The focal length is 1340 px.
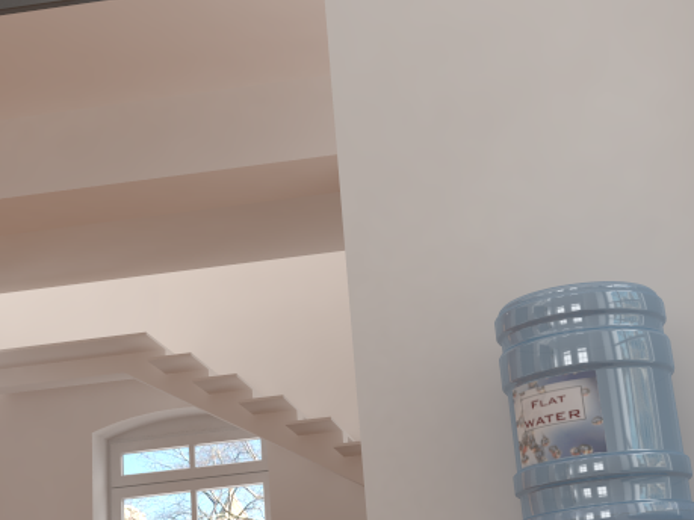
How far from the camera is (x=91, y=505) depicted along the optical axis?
991 centimetres

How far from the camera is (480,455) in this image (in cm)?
318

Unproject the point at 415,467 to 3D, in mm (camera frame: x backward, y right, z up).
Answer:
(-3197, 162, -488)

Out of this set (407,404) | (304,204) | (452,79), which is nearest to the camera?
(407,404)

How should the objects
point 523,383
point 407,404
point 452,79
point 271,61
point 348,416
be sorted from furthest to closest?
1. point 348,416
2. point 271,61
3. point 452,79
4. point 407,404
5. point 523,383

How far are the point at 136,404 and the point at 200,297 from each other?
36.0 inches

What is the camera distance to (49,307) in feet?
34.1

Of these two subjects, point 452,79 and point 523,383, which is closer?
point 523,383

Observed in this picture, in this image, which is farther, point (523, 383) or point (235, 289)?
point (235, 289)

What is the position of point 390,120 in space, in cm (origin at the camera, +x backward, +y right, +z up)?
(-345, 11, 36)

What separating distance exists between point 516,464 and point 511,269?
1.88 ft

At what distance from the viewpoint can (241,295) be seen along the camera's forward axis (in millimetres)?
10169

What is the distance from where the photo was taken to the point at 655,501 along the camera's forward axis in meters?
2.69

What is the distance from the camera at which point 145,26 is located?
5614 mm

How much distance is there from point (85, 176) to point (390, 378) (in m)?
3.35

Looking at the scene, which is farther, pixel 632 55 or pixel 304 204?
pixel 304 204

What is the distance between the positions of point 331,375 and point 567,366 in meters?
7.18

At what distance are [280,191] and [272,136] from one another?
1.33 ft

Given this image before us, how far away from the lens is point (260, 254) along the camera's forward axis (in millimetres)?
8787

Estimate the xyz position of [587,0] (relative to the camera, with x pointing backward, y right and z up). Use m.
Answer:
(-3.46, 0.63, 0.68)

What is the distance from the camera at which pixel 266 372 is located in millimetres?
9972

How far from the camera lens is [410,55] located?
3.50 m

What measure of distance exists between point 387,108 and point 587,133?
1.70ft
